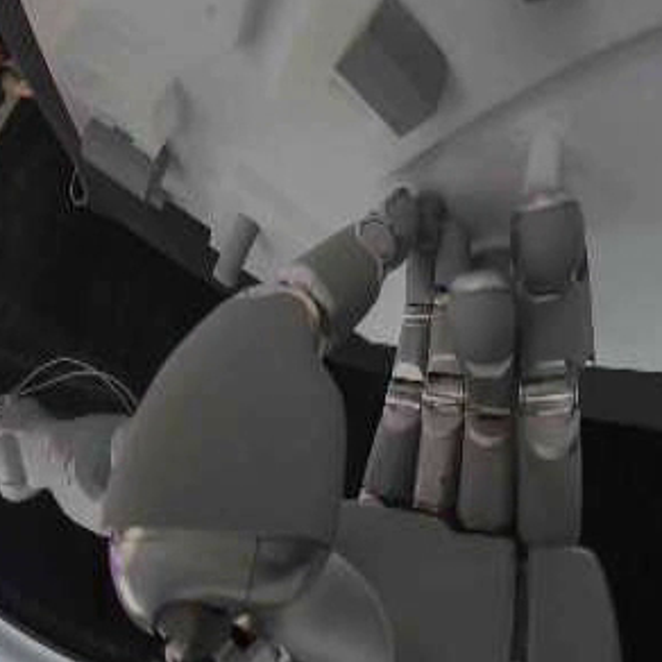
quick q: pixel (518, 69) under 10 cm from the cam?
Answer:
yes
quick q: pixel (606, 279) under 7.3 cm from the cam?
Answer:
no
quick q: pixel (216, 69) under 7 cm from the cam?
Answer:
no
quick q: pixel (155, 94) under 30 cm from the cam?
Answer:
yes
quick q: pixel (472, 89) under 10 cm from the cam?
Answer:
yes
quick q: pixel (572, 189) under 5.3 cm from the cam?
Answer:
no
